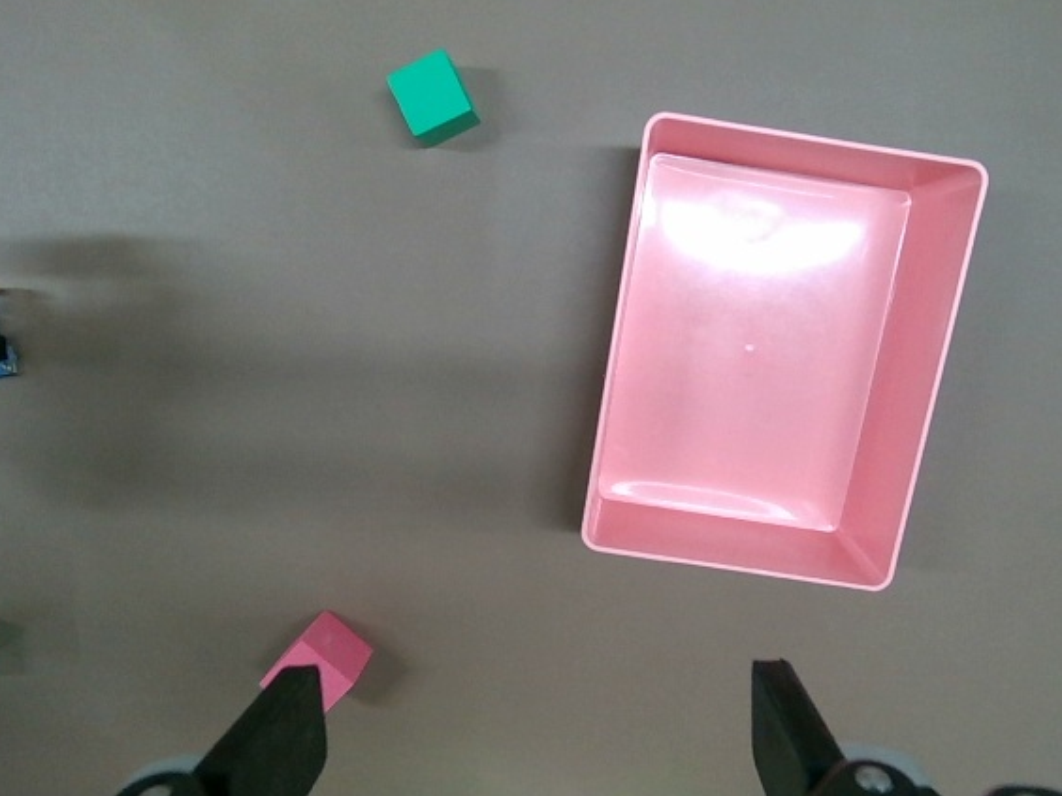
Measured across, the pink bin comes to 25.5 cm.
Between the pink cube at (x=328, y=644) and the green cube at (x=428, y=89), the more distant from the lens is the pink cube.
